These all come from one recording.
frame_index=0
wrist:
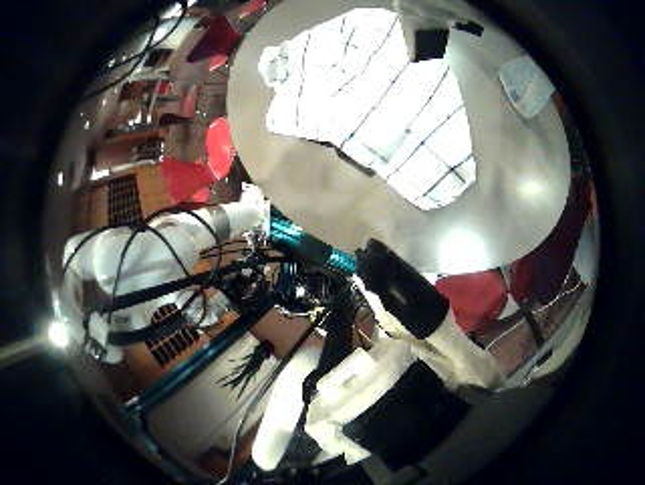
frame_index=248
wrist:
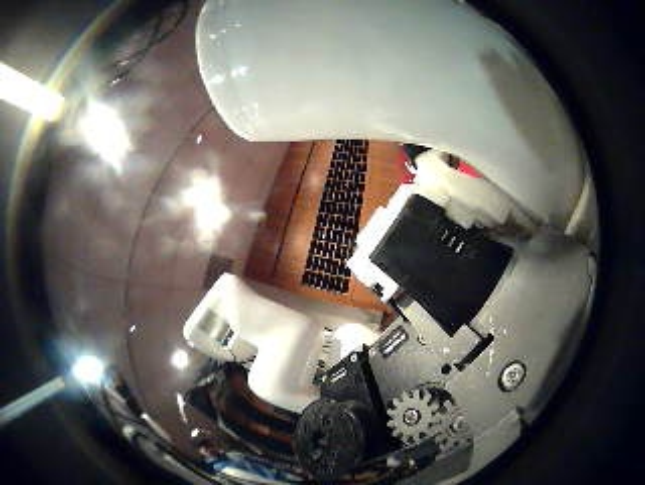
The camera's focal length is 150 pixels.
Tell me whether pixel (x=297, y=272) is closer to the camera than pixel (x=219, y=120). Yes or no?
no

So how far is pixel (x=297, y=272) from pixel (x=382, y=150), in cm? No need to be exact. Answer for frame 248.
337

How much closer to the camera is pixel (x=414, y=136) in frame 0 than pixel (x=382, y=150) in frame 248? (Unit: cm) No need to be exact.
304

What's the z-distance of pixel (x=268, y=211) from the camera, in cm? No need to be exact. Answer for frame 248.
339

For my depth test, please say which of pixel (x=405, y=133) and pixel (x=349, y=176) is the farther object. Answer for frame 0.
pixel (x=349, y=176)

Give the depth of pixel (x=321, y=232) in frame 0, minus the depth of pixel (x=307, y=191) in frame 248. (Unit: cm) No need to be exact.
-313

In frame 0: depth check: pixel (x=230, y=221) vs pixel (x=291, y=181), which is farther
pixel (x=230, y=221)

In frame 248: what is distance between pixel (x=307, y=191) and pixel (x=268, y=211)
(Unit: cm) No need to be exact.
99

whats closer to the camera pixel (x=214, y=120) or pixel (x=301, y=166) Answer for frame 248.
pixel (x=214, y=120)

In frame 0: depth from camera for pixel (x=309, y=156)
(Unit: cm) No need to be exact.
26

